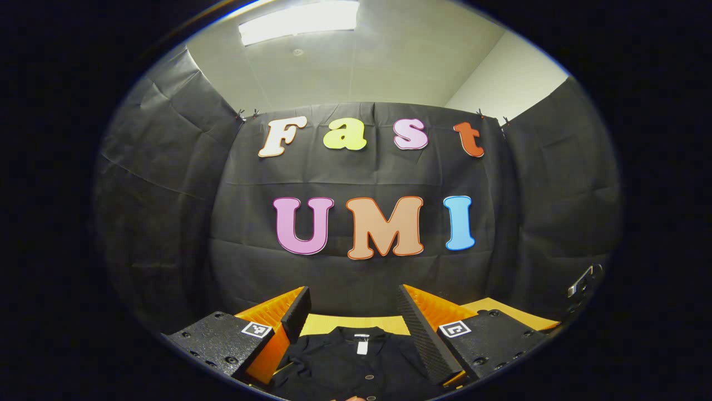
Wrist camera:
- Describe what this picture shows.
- A fisheye view shows a gripper's two jaws over a dark buttoned garment on a table, with black cloth behind it carrying colourful letters that spell "Fast UMI".
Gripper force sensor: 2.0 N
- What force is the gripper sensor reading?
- 2.0 N
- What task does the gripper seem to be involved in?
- Handling or folding a shirt
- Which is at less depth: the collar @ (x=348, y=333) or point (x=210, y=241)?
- The collar @ (x=348, y=333).
